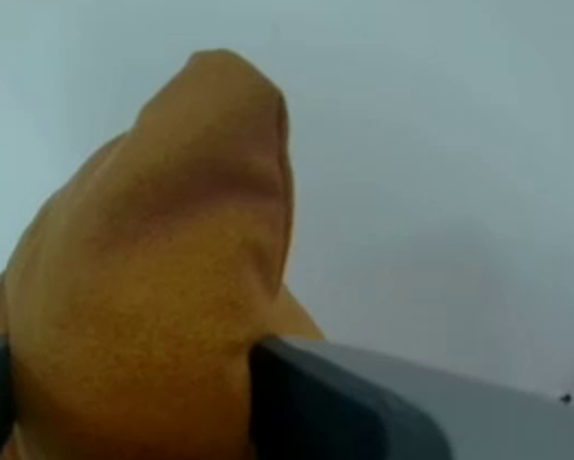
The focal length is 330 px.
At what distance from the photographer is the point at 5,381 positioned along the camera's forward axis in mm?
64

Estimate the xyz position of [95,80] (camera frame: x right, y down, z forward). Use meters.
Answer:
(-0.241, -0.201, 0.359)

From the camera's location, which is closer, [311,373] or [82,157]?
[311,373]

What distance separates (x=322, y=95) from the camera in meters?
0.351

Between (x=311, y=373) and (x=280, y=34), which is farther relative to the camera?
(x=280, y=34)

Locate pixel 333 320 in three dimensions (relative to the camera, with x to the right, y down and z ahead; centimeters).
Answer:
(6.1, 11.3, 45.1)

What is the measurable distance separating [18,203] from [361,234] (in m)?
0.545

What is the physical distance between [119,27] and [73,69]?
0.097 m

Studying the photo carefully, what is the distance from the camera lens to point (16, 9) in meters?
0.317

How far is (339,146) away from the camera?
14.57 inches

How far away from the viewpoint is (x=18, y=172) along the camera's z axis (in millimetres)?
426

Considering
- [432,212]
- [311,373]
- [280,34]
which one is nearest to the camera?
[311,373]

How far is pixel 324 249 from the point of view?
0.417m

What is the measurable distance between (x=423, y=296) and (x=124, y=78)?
1.487 feet

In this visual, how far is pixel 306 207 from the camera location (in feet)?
1.312

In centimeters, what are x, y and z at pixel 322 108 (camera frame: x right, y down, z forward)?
(4.2, -12.5, 35.7)

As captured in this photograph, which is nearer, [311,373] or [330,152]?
[311,373]

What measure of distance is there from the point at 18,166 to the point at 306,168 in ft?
1.521

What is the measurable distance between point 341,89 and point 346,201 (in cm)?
12.0

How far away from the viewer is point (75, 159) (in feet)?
1.341

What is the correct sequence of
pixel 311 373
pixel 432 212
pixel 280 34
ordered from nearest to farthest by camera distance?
pixel 311 373
pixel 280 34
pixel 432 212

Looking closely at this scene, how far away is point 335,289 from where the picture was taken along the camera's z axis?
1.428 ft
